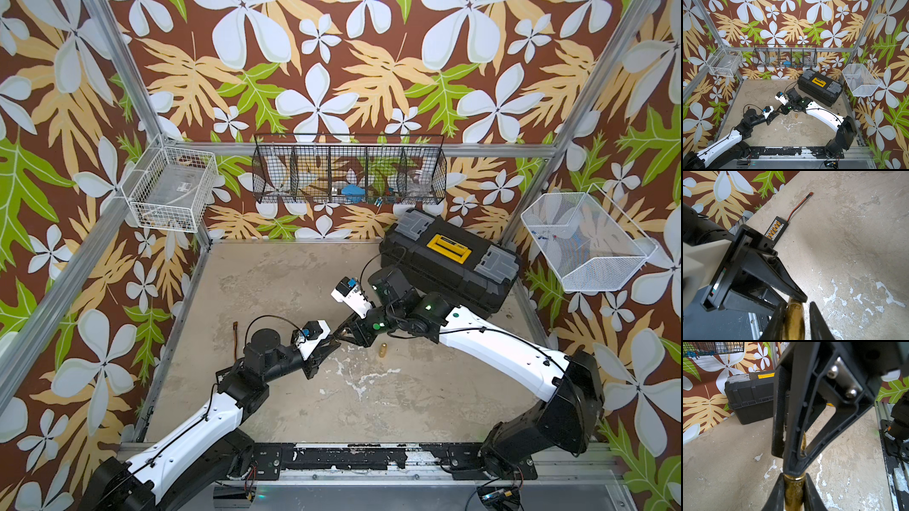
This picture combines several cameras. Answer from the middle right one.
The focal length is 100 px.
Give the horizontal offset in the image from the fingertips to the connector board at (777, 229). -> Probably 79 mm left.
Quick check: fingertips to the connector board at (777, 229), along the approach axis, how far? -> 338 mm more.
